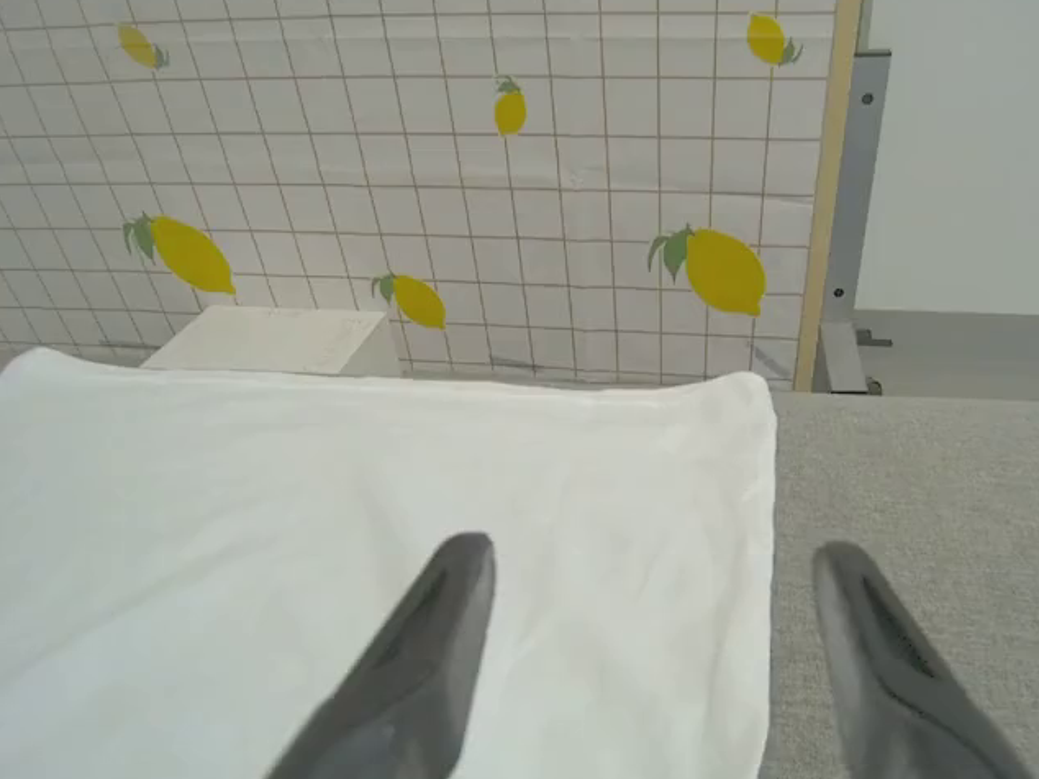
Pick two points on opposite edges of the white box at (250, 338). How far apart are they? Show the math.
Actual size: about 24.2 cm
Edge pixels: (173, 336), (393, 344)
Size in the image = sqrt((393 - 173)^2 + (344 - 336)^2) = 220 px
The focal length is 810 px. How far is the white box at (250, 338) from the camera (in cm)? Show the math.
Distance = focal length * actual size / size in the image = 810 * 24.2 / 220 = 89.1 cm
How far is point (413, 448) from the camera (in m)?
0.321
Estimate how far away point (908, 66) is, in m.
0.820
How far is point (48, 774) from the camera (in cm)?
20.7
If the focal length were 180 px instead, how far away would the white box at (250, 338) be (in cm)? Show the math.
Distance = focal length * actual size / size in the image = 180 * 24.2 / 220 = 19.8 cm
